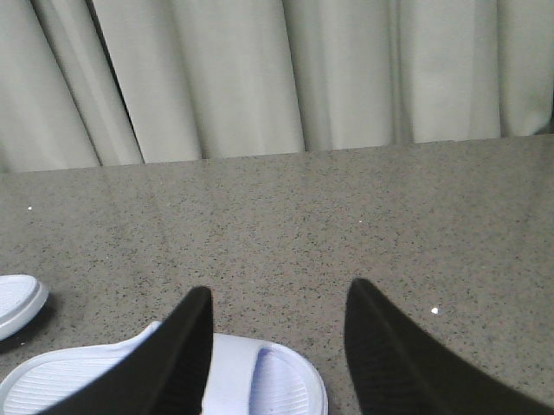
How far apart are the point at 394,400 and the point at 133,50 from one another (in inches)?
24.21

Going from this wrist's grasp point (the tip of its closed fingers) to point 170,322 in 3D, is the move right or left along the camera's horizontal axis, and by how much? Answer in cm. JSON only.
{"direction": "left", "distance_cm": 2.4}

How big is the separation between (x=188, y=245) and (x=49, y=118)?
0.355m

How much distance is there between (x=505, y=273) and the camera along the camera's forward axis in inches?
15.35

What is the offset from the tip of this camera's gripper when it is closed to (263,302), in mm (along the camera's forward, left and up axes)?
(277, 16, -65)

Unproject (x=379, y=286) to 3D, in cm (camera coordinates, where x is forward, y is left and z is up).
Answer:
(39.4, -9.2, -8.2)

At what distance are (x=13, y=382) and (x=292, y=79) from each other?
479mm

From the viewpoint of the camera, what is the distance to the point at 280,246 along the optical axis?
463mm

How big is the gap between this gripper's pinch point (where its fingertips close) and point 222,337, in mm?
210

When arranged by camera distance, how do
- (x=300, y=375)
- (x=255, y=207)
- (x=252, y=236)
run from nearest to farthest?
(x=300, y=375), (x=252, y=236), (x=255, y=207)

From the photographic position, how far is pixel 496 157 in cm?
57.3

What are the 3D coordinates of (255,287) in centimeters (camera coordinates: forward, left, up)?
(41.3, 2.4, -8.7)

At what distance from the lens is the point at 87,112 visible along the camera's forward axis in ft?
2.187

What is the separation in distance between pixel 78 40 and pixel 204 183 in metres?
0.264

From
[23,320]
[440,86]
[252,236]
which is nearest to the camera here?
[23,320]

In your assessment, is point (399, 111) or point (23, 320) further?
point (399, 111)

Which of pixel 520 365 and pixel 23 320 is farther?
pixel 23 320

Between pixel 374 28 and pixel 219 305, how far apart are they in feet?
1.349

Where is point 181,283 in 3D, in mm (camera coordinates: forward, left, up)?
(430, 100, -86)

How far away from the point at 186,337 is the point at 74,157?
0.696 m

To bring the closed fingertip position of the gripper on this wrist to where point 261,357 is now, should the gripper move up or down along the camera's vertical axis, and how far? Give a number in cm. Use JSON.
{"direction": "down", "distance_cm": 8.5}

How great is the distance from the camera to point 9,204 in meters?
0.622

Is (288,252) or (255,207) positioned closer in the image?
(288,252)

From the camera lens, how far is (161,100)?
632 millimetres

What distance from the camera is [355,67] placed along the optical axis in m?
0.592

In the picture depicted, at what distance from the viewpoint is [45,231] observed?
0.547 m

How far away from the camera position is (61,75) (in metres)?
0.641
